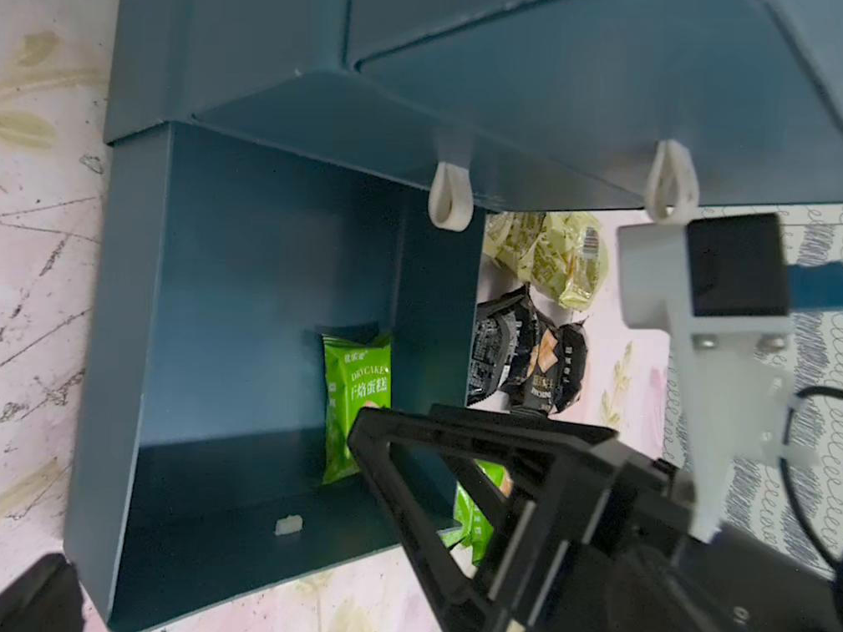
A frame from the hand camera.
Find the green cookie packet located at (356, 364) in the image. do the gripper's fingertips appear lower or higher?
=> lower
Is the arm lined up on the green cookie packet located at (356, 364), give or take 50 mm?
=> no
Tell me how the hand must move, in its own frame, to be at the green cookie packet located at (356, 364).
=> 4 mm right, 96 mm down and 190 mm forward
